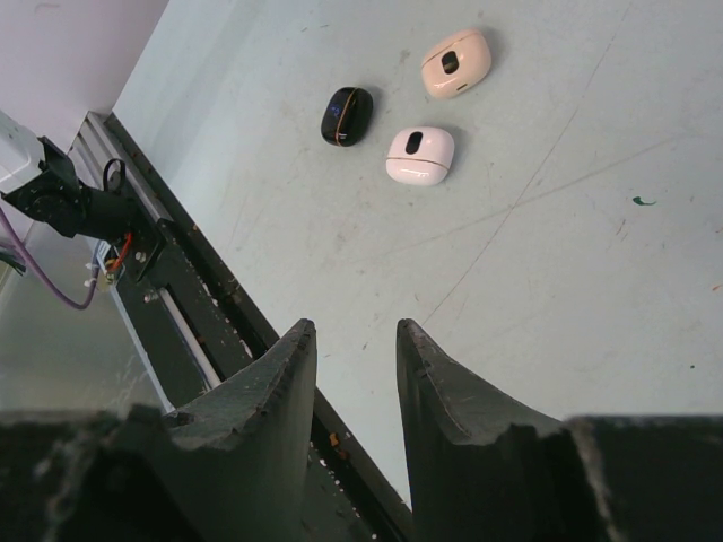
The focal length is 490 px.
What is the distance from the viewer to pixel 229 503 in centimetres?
6.2

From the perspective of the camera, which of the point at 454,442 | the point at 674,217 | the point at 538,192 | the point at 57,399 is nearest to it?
the point at 454,442

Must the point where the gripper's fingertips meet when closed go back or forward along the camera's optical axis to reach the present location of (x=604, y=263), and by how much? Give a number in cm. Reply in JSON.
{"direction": "forward", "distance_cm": 14.5}

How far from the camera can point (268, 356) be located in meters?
0.112

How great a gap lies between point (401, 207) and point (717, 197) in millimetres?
207

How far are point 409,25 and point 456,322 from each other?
269mm

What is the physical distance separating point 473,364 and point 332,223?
180 millimetres

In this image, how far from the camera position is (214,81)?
605mm

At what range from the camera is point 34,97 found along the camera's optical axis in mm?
767

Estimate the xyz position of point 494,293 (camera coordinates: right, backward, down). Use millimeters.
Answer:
(90, -332, 15)

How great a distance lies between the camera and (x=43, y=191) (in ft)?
1.744

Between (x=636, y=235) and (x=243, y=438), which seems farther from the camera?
(x=636, y=235)

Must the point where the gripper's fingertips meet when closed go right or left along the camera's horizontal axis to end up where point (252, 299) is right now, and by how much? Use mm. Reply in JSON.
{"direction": "left", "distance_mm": 105}

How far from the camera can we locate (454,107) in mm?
382

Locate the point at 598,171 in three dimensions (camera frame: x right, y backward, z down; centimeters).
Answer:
(15.0, -30.8, -6.3)

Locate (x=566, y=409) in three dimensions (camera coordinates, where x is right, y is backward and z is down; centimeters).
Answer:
(12.2, -29.0, 8.3)

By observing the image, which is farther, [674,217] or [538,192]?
[538,192]

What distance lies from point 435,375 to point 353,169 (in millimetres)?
354

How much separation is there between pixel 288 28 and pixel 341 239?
273 mm

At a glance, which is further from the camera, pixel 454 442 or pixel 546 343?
pixel 546 343

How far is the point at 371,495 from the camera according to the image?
36.2 cm

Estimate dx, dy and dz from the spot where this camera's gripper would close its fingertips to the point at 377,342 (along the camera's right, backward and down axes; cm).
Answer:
(1.5, -23.0, 3.8)

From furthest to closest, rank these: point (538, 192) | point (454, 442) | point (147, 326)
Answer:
point (147, 326), point (538, 192), point (454, 442)

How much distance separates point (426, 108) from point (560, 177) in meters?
0.131

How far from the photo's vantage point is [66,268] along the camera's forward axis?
753 mm

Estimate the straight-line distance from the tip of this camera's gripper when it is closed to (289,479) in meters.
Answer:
0.052

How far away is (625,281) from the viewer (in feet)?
0.937
